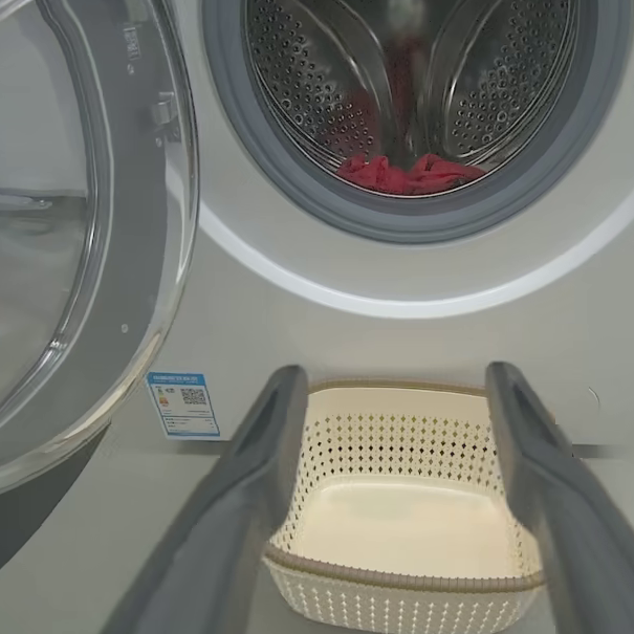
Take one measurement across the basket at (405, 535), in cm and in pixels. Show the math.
True span ≈ 22.4 cm
Opposite edges: (398, 633), (416, 387)
Span in pixels = √((416 − 398)² + (633 − 387)²) = 247 px
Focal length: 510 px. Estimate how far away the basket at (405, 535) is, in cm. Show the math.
Distance = focal length × true span / span in pixels = 510 × 22.4 / 247 = 46.3 cm
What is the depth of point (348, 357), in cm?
52.7
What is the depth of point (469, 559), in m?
0.51
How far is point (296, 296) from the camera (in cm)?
48.4
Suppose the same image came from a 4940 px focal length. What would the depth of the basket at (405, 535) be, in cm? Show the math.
Distance = focal length × true span / span in pixels = 4940 × 22.4 / 247 = 448.0 cm
